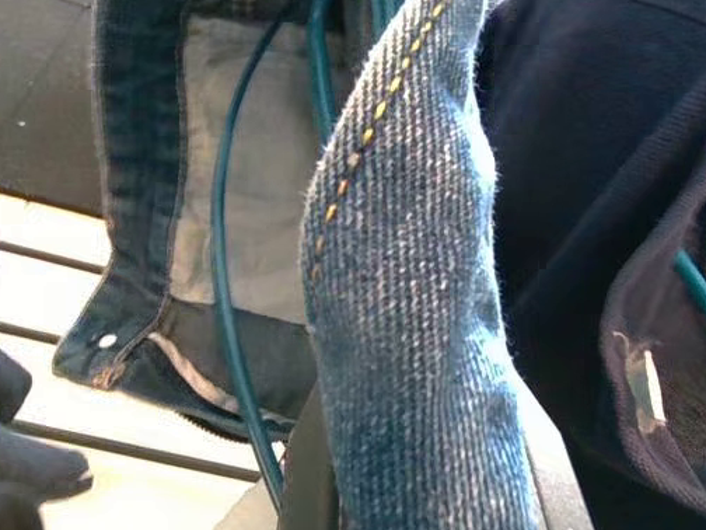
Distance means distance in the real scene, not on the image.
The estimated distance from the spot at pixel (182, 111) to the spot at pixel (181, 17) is 3.0 cm.
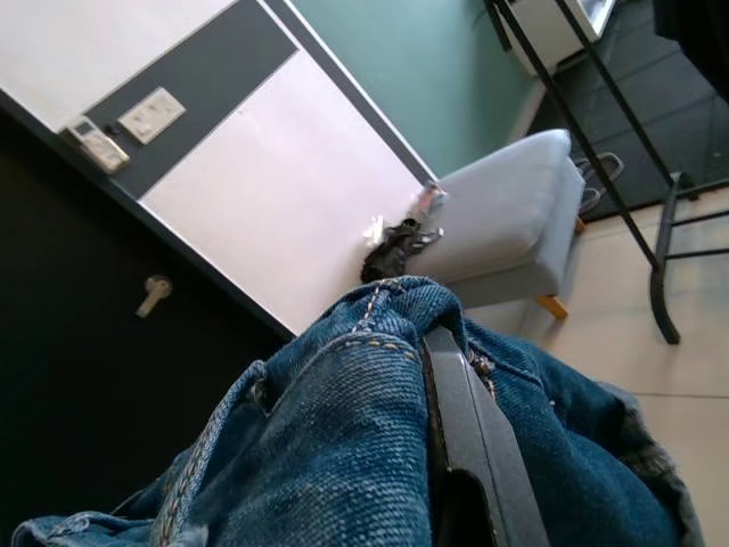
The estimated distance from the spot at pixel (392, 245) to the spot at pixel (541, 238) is 41.7 cm.
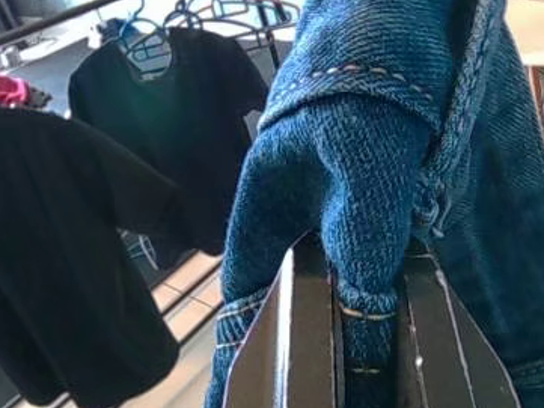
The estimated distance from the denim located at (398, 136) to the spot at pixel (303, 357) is 3.4 cm.
